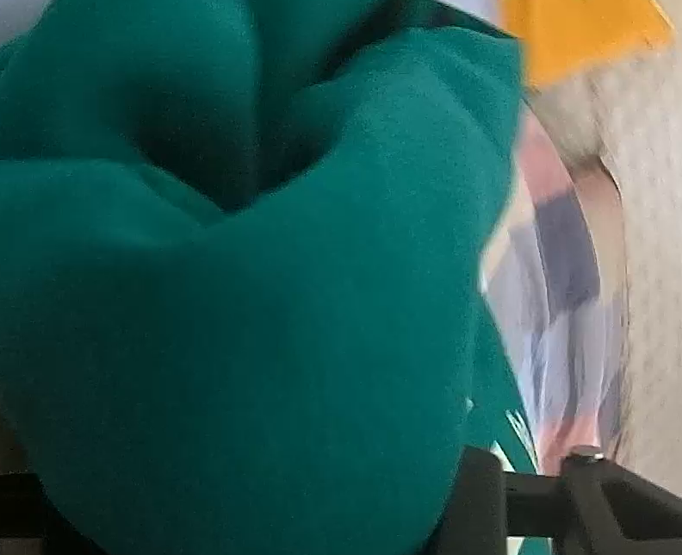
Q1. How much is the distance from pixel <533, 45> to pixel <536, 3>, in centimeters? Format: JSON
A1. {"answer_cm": 6.6}

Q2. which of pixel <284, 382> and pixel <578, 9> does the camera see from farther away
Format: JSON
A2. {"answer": "pixel <578, 9>"}

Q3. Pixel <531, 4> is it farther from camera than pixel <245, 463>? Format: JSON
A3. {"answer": true}

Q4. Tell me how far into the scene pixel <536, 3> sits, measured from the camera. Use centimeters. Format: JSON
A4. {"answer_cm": 89.4}

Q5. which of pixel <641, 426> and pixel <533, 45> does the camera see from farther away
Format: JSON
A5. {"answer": "pixel <641, 426>"}

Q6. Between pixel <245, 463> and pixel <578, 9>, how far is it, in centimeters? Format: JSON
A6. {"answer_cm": 104.3}

